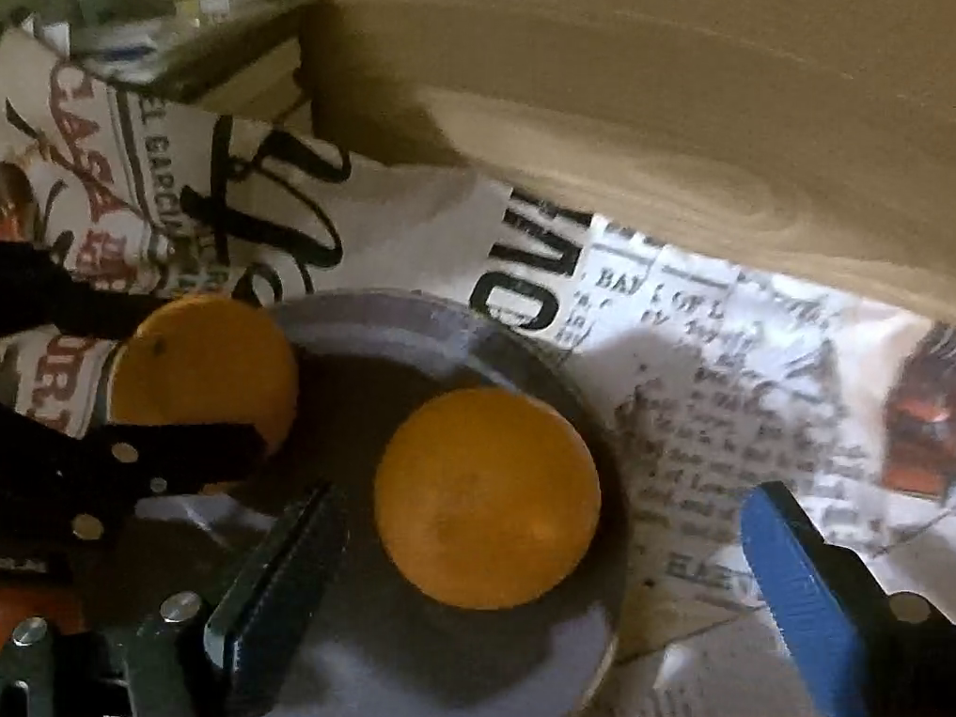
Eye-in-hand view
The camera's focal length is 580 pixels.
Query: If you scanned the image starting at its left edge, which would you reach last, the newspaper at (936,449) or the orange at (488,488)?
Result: the newspaper
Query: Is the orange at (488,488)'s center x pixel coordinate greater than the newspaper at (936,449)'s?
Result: no
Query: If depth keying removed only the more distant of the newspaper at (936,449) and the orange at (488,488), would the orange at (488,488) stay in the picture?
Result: yes
